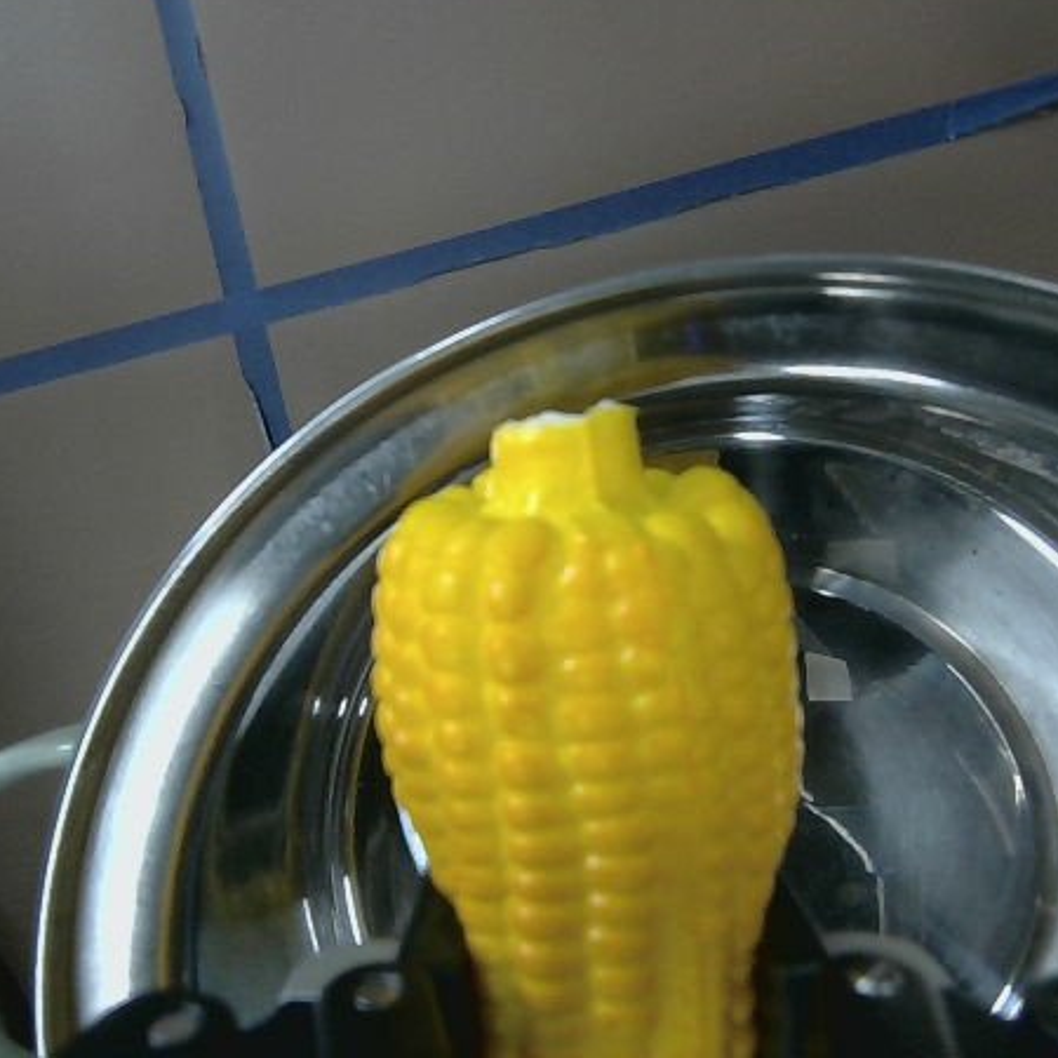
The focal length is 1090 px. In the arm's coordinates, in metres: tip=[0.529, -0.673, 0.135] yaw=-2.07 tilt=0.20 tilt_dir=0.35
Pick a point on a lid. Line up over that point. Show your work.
Lid: pixel (995, 828)
Spot straight below the gripper: (594, 890)
Offset right in the image ≈ 0.081 m
Offset up in the image ≈ -0.016 m (measured in the arm's xy plane; from this camera angle, the point appears above the landing spot)
Image right, in the arm's axes = (cos(yaw), sin(yaw)) = (cos(-2.07), sin(-2.07)) = (-0.479, -0.878)
Image up, in the arm's axes = (-sin(yaw), cos(yaw)) = (0.878, -0.479)
Move = offset right × image right + offset up × image up = 0.081 × (-0.479, -0.878) + (-0.016) × (0.878, -0.479) = (-0.053, -0.063) m
Goal = tip + move = (0.529, -0.673) + (-0.053, -0.063) = (0.476, -0.736) m
Length of the move = √((-0.053)² + (-0.063)²) = 0.082 m
Lined up already (within 0.02 m)? 0.082 ≥ 0.02, so no
